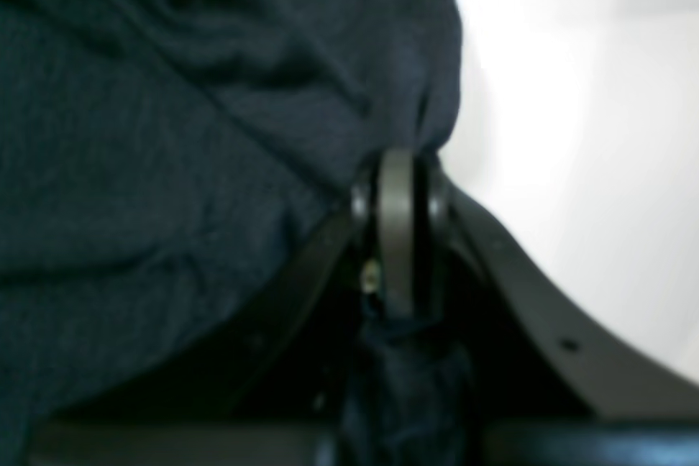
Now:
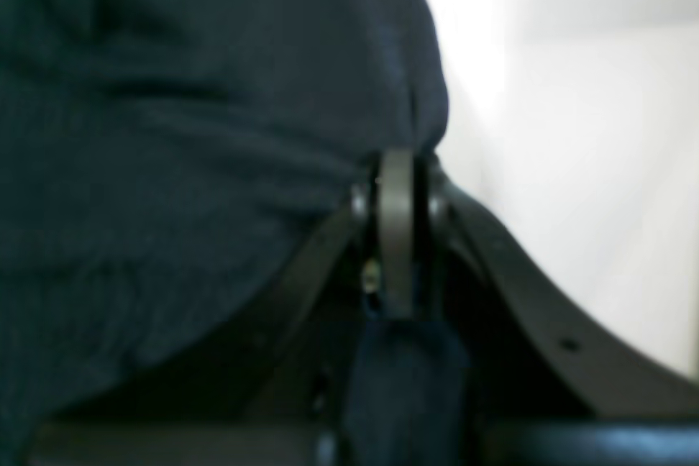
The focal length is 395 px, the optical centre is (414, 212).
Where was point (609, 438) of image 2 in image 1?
on the gripper
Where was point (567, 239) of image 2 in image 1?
[651, 249]
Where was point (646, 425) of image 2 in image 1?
on the gripper
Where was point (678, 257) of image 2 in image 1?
out of view
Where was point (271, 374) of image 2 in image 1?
on the gripper
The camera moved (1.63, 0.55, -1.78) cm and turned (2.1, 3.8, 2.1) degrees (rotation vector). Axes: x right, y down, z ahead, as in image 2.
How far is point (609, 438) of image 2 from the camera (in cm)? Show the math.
Same point in image 1: it moves with the camera, so can't triangulate
Estimated depth ≈ 3.7 cm
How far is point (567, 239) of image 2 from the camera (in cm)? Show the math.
Same point in image 1: (651, 249)
Lens distortion: small
With the camera's turn undone = (651, 249) rotated by (-2.1, -3.8, -2.1) degrees = (619, 254)
Disparity in x = 619 - 567 = 52 px
Pixels from centre = 619 - 414 = 205 px
Depth = (focal length · move right - pixels from centre · move ahead) / disparity = (395 · 1.63 - 205 · (-1.78)) / 52 = (643.85 - (-364.9)) / 52 = 1008.75 / 52 = 19.4 cm
